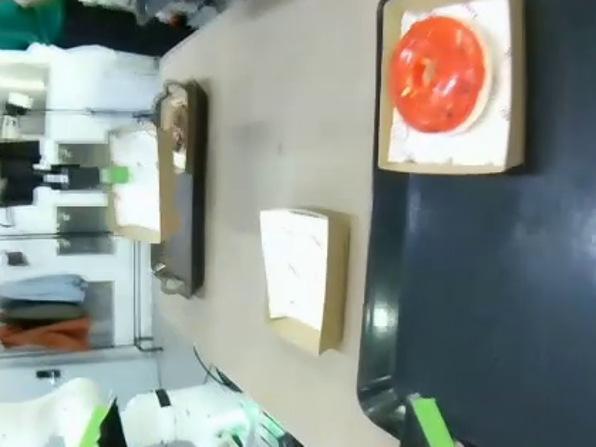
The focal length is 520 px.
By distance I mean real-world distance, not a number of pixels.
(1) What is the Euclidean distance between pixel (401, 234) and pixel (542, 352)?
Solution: Estimated: 16.3 cm.
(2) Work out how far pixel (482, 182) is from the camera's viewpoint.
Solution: About 36.4 cm from the camera.
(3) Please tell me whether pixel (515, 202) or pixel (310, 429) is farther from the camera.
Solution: Pixel (310, 429) is further away.
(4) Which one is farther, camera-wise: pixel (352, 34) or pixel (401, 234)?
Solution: pixel (352, 34)
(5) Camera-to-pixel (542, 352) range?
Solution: Maybe 31.3 cm.
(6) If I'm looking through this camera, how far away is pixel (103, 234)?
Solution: The camera is 388.1 cm from pixel (103, 234).
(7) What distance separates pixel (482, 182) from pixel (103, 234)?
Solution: Around 389.4 cm.
